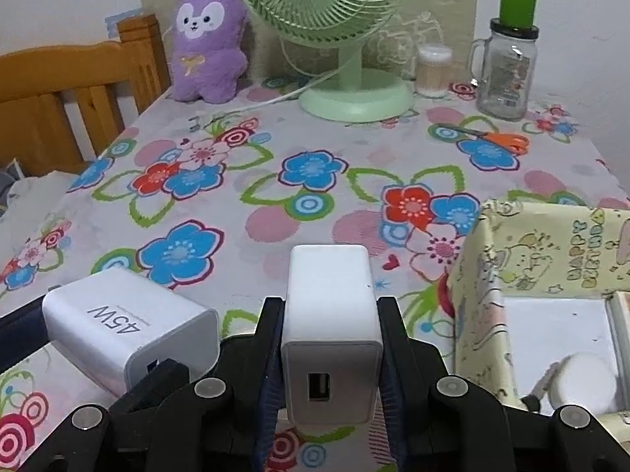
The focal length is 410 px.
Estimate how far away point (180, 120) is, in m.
0.586
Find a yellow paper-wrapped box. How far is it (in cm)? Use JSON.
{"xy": [521, 248], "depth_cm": 25.9}
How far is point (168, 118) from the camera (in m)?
0.596
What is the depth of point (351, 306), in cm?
10.7
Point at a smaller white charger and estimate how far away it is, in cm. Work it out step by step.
Position in the image: (330, 331)
Edge pixels: (282, 335), (380, 335)
Span in pixels = 380 − 282 = 98 px
Real span ≈ 2.4 cm
Depth = focal length × real span ÷ span in pixels = 410 × 2.4 ÷ 98 = 10.0 cm
